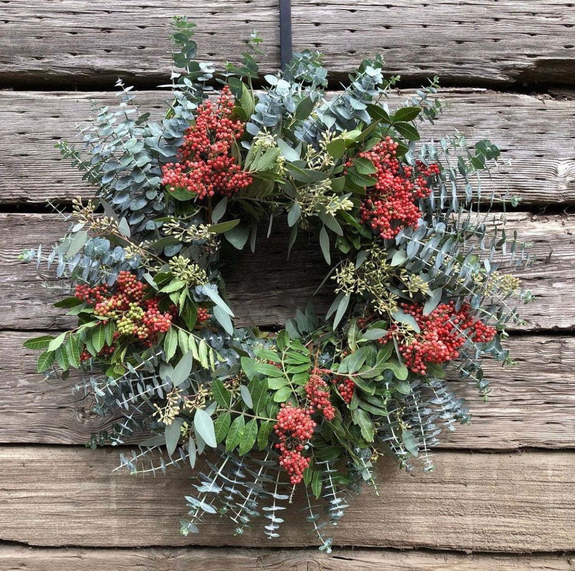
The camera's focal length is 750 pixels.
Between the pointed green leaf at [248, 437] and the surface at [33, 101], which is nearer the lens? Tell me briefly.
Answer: The pointed green leaf at [248, 437] is nearer.
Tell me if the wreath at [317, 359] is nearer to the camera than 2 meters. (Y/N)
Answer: Y
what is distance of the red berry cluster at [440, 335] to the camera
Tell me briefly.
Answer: About 0.862 meters.
